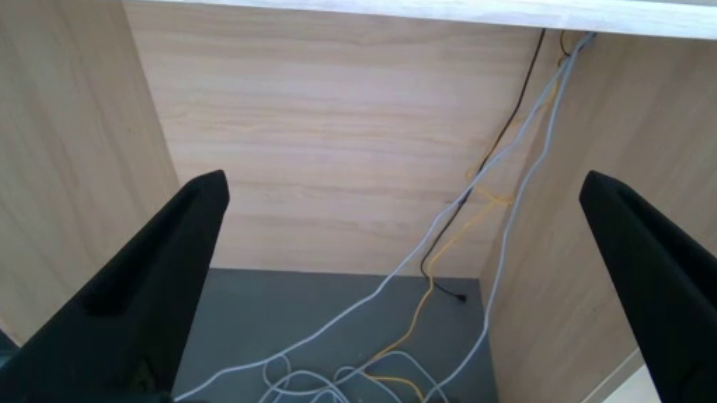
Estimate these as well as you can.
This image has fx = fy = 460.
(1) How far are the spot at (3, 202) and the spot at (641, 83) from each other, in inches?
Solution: 30.2 in.
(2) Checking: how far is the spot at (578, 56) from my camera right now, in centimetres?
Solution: 75.1 cm.
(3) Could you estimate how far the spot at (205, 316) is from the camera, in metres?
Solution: 1.152 m.
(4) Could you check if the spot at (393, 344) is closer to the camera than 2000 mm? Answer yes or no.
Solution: Yes.
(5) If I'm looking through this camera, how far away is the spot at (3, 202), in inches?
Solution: 21.5 in.
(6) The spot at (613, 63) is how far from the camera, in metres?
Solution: 0.661 m.
